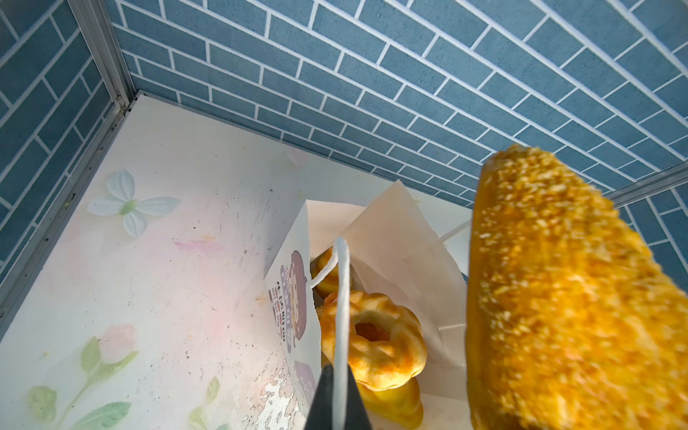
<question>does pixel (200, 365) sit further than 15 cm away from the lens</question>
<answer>yes</answer>
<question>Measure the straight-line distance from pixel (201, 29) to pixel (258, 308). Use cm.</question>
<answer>around 43.6 cm</answer>
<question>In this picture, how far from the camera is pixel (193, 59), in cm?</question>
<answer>around 43.2 cm</answer>
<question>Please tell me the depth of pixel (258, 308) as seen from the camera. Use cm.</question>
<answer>around 40.9 cm</answer>
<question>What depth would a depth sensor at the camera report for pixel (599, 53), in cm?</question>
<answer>around 39.1 cm</answer>
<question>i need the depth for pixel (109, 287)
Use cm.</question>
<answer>around 34.7 cm</answer>
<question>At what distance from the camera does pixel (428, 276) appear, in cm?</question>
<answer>around 23.2 cm</answer>
